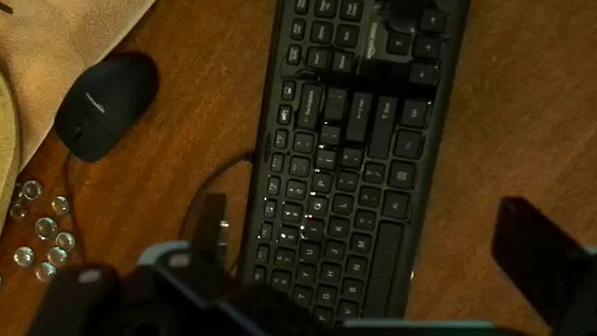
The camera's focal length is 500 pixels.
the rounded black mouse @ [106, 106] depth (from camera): 402 millimetres.
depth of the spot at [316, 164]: 387 millimetres.
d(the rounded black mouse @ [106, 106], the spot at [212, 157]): 97 millimetres.
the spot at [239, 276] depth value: 421 millimetres.
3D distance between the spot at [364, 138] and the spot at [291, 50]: 86 millimetres.
